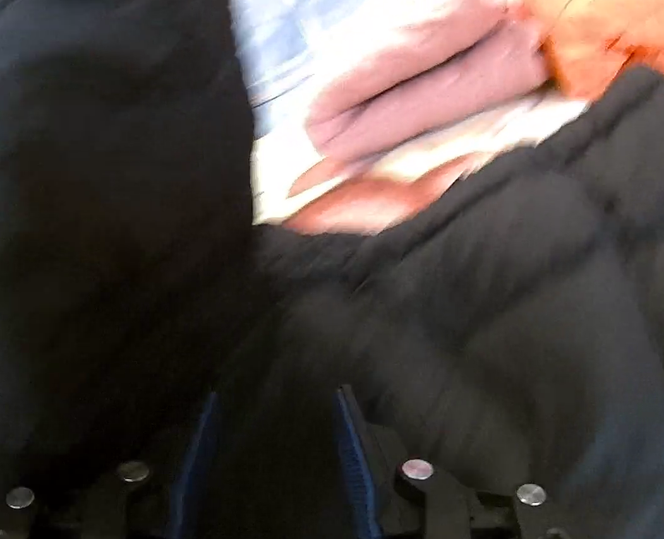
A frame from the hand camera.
depth at the pink garment at (x=414, y=96) (metres): 0.297
range to the point at (x=378, y=29) (metres): 0.286
camera proximity the point at (x=150, y=484) vs the point at (x=519, y=33): point at (x=150, y=484)
direct distance the pink garment at (x=414, y=96)–the point at (x=378, y=29) (metres): 0.067
the point at (x=380, y=222) z distance from camera (metres): 0.285
the point at (x=492, y=96) range from camera (metres): 0.272
the point at (x=445, y=89) depth estimate (metres): 0.284
the point at (x=409, y=148) observed depth (metres): 0.317
